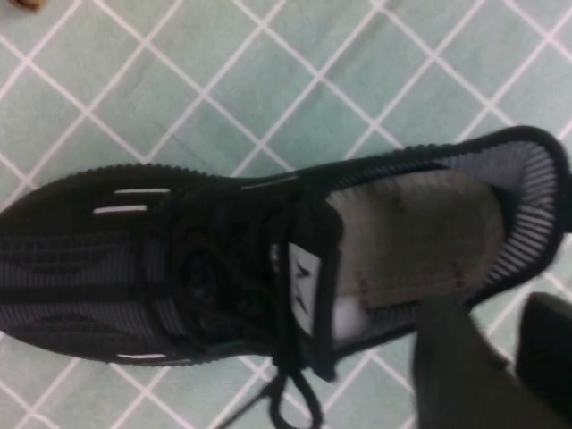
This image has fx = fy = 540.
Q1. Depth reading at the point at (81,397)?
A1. The depth is 29.2 centimetres.

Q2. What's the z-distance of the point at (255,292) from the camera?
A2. Estimated at 20.8 centimetres.

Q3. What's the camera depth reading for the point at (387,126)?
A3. About 28.7 centimetres from the camera.

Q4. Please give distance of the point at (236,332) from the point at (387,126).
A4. It's about 14.1 centimetres.

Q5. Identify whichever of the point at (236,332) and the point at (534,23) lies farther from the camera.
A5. The point at (534,23) is further.

